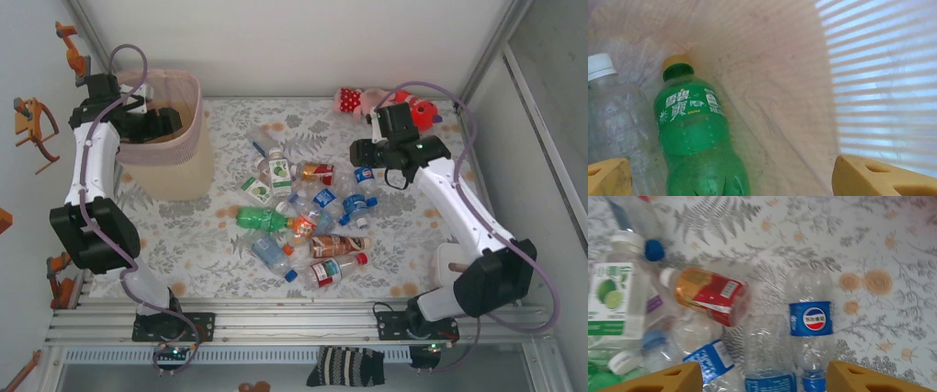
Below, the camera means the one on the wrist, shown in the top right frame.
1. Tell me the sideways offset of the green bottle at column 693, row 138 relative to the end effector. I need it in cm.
2.8 centimetres to the left.
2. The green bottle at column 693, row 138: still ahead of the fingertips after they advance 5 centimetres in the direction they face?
Yep.
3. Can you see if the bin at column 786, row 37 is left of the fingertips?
Nope.
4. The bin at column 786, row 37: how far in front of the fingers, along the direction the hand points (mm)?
Roughly 105 millimetres.
